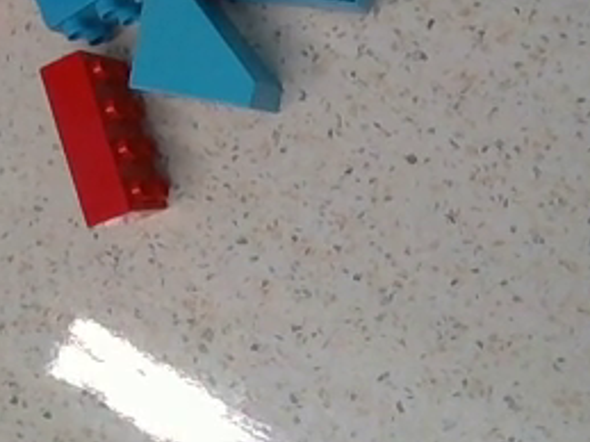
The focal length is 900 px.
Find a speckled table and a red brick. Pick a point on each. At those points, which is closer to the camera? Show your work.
Speckled table: at (588, 94), depth ≈ 29.5 cm
Red brick: at (105, 140), depth ≈ 32.5 cm
Depths: 29.5 < 32.5
Closer: speckled table
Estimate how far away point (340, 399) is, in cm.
32.0
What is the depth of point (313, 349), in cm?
32.5
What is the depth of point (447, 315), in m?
0.31
